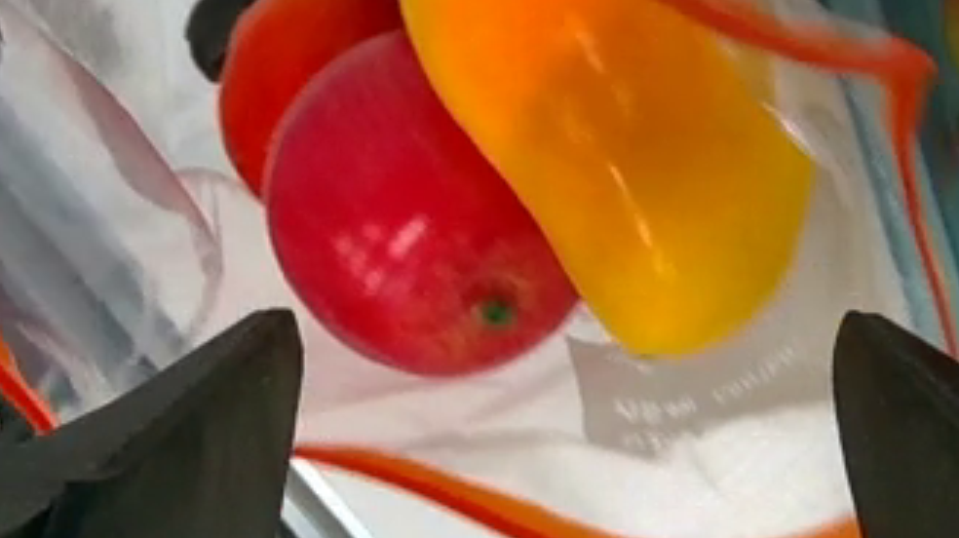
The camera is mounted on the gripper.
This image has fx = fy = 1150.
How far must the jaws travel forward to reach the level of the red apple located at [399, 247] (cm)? The remaining forward travel before the fingers are even with the red apple located at [399, 247] is 6.0 centimetres.
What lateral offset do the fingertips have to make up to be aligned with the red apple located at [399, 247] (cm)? Seen from the wrist camera, the red apple located at [399, 247] is offset from the fingertips by 3.4 centimetres to the left.
